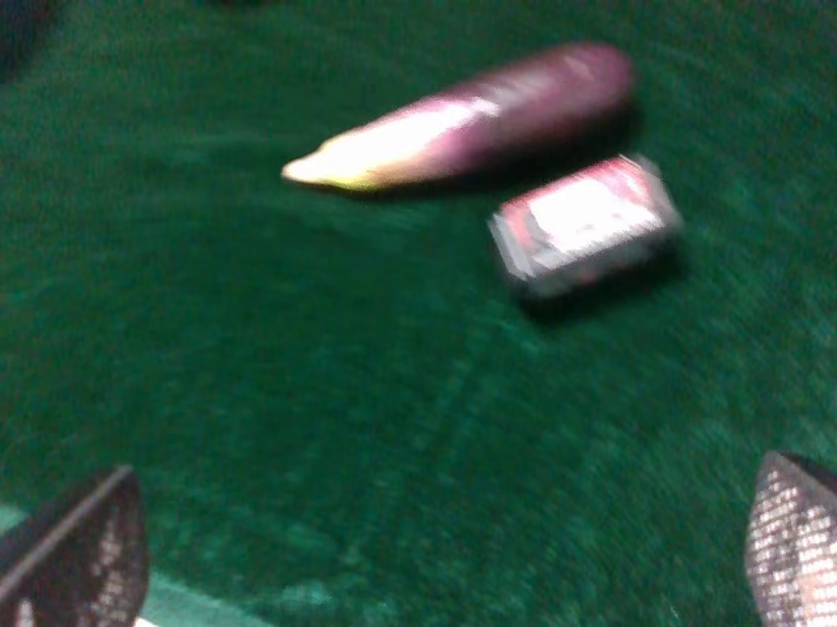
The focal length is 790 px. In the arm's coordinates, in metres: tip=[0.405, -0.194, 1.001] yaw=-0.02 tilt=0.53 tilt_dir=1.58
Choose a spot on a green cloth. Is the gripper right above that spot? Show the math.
Green cloth: pixel (361, 440)
Where the gripper would land: (432, 453)
Offset right in the image ≈ -0.035 m
Offset up in the image ≈ 0.007 m
Image right, in the arm's axes = (cos(yaw), sin(yaw)) = (cos(-0.02), sin(-0.02)) = (1.000, -0.020)
Image up, in the arm's axes = (-sin(yaw), cos(yaw)) = (0.020, 1.000)
Move = offset right × image right + offset up × image up = -0.035 × (1.000, -0.020) + 0.007 × (0.020, 1.000) = (-0.035, 0.008) m
Target = tip + move = (0.405, -0.194) + (-0.035, 0.008) = (0.370, -0.186) m
Distance to move = √((-0.035)² + 0.008²) = 0.036 m
Lined up (within 0.02 m)? 0.036 ≥ 0.02, so no
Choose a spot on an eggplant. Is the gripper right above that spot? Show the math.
Eggplant: pixel (539, 101)
Where the gripper would land: (432, 453)
Offset right in the image ≈ 0.052 m
Offset up in the image ≈ 0.167 m
Image right, in the arm's axes = (cos(yaw), sin(yaw)) = (cos(-0.02), sin(-0.02)) = (1.000, -0.020)
Image up, in the arm's axes = (-sin(yaw), cos(yaw)) = (0.020, 1.000)
Move = offset right × image right + offset up × image up = 0.052 × (1.000, -0.020) + 0.167 × (0.020, 1.000) = (0.055, 0.166) m
Target = tip + move = (0.405, -0.194) + (0.055, 0.166) = (0.460, -0.028) m
Distance to move = √(0.055² + 0.166²) = 0.175 m
Lined up (within 0.02 m)? 0.175 ≥ 0.02, so no
